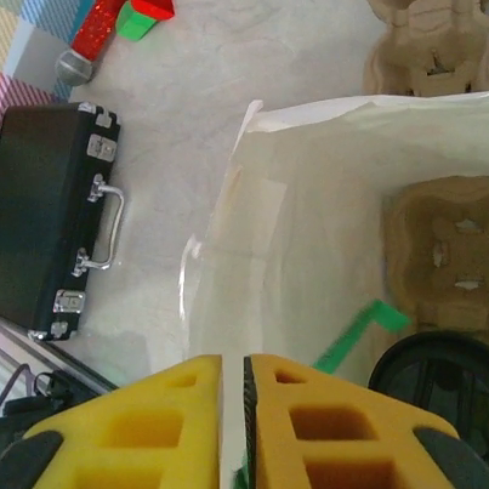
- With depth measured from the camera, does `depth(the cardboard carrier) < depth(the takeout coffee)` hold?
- No
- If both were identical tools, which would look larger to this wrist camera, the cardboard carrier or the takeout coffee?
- The takeout coffee
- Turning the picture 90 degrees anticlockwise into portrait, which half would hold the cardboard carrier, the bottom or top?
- Top
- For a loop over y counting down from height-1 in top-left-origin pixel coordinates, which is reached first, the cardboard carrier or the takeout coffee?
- The takeout coffee
